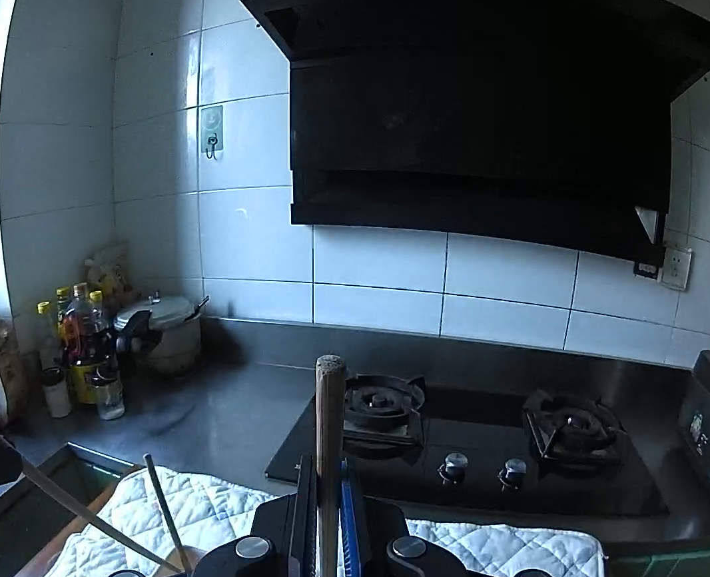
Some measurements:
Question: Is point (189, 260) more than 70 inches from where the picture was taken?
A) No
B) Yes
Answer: A

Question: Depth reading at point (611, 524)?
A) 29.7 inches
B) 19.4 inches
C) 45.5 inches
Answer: B

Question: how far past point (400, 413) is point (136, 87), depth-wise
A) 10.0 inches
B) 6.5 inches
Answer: A

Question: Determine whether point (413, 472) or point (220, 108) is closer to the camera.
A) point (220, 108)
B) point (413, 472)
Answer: B

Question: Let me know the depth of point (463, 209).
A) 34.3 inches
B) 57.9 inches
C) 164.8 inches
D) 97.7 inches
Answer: A

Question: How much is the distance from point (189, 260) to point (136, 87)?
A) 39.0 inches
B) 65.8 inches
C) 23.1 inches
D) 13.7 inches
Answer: C

